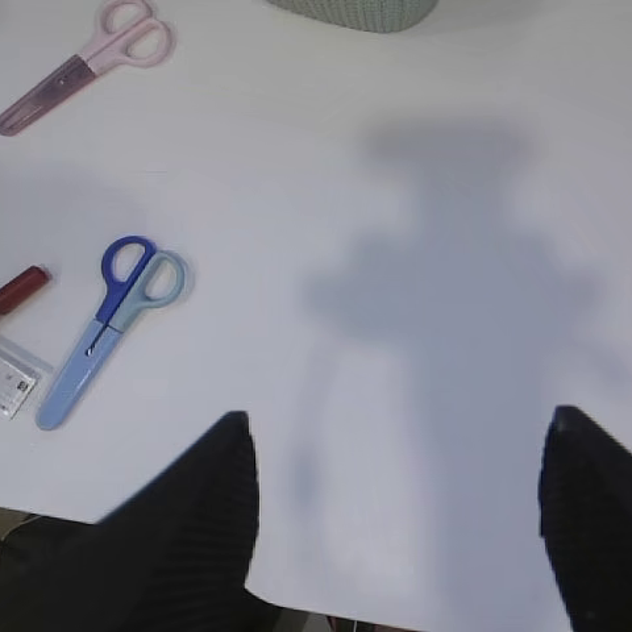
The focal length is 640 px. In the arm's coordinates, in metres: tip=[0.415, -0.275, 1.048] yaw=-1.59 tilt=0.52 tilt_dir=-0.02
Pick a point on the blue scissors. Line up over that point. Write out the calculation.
Blue scissors: pixel (128, 299)
Where the gripper would land: (388, 376)
Error right in the image ~ -0.152 m
Error up in the image ~ 0.047 m
Image right, in the arm's axes = (cos(yaw), sin(yaw)) = (cos(-1.59), sin(-1.59)) = (-0.019, -1.000)
Image up, in the arm's axes = (-sin(yaw), cos(yaw)) = (1.000, -0.019)
Move = error right * image right + error up * image up = -0.152 * (-0.019, -1.000) + 0.047 * (1.000, -0.019) = (0.050, 0.151) m
New position = tip + move = (0.415, -0.275) + (0.050, 0.151) = (0.465, -0.124) m
Length of the move = sqrt(0.050**2 + 0.151**2) = 0.159 m
Lined up to begin with (within 0.02 m)? 0.159 >= 0.02, so no
